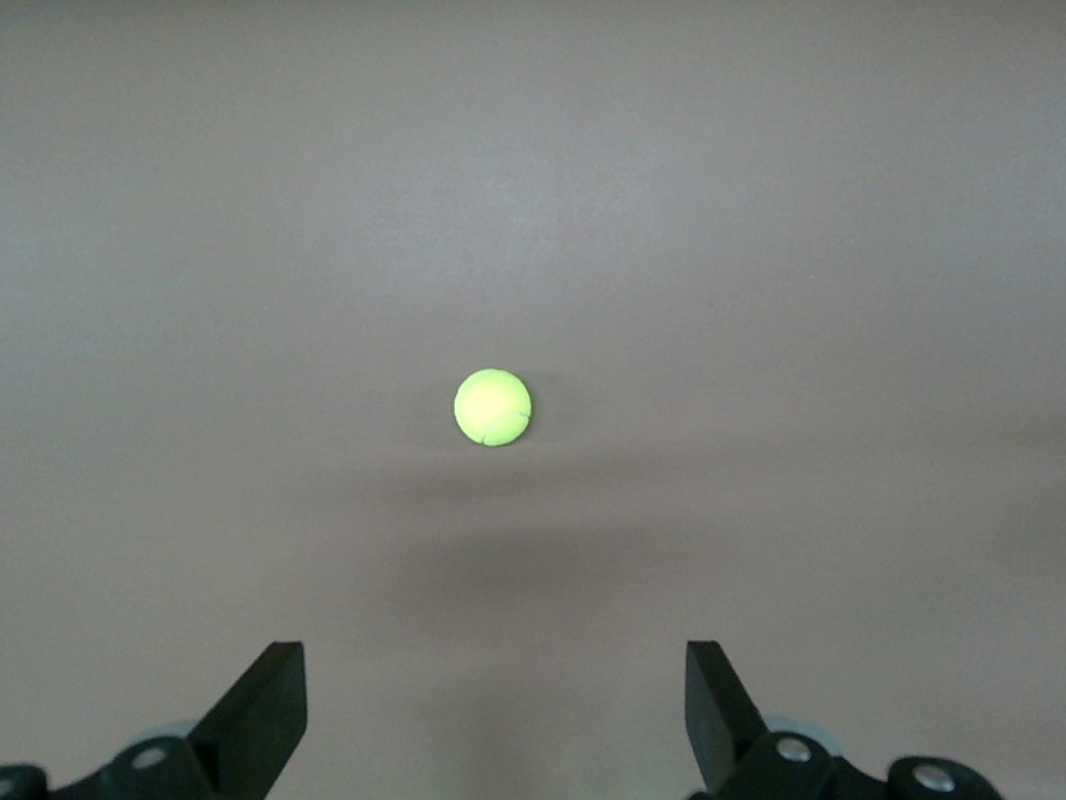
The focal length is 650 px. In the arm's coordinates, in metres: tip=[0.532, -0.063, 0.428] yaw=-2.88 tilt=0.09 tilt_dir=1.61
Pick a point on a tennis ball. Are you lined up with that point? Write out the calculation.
Tennis ball: at (495, 407)
Spot straight below the gripper: (536, 392)
Offset right in the image ≈ -0.033 m
Offset up in the image ≈ -0.005 m
Image right, in the arm's axes = (cos(yaw), sin(yaw)) = (cos(-2.88), sin(-2.88)) = (-0.966, -0.259)
Image up, in the arm's axes = (-sin(yaw), cos(yaw)) = (0.259, -0.966)
Move = offset right * image right + offset up * image up = -0.033 * (-0.966, -0.259) + (-0.005) * (0.259, -0.966) = (0.031, 0.013) m
Target = tip + move = (0.532, -0.063) + (0.031, 0.013) = (0.563, -0.050) m
Distance to move = sqrt(0.031^2 + 0.013^2) = 0.034 m
Lined up (within 0.02 m)? 0.034 >= 0.02, so no
